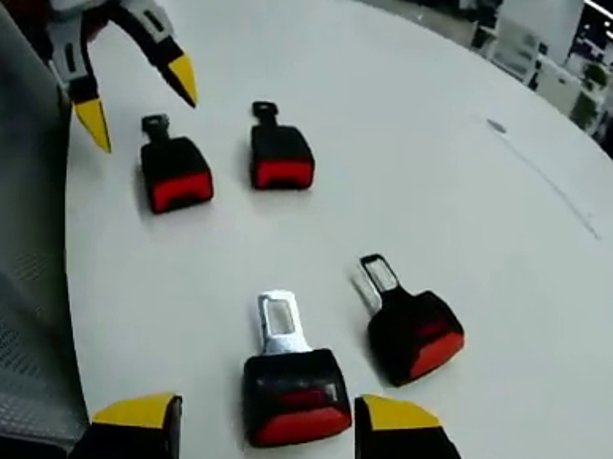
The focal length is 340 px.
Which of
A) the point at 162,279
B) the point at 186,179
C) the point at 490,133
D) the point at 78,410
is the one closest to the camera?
the point at 78,410

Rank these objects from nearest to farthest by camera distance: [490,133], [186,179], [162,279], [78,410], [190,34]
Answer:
[78,410]
[162,279]
[186,179]
[490,133]
[190,34]

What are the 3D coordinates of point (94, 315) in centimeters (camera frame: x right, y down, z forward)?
(-13.2, 5.5, 17.7)

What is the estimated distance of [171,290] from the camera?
0.667 ft

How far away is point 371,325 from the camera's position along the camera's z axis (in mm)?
202

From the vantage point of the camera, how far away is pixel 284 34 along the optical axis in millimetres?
659

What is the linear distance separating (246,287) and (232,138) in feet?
0.584

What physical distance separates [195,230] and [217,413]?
135 millimetres

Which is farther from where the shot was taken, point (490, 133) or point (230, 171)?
point (490, 133)

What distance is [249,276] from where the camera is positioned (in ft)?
0.734

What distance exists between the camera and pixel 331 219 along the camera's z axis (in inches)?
10.87

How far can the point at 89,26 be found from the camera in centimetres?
21.8

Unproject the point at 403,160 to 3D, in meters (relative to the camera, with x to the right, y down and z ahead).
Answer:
(0.110, -0.076, 0.362)

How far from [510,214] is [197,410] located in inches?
14.54

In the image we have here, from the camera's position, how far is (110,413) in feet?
0.244

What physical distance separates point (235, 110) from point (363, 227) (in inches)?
8.43

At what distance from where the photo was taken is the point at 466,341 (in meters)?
0.221

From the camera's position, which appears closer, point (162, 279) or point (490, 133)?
point (162, 279)

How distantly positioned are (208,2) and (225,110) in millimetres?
825

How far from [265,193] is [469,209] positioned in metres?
0.214

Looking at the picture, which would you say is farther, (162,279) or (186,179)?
(186,179)

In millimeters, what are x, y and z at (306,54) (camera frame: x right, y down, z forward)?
(10, -326, 570)

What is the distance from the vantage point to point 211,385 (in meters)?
0.168
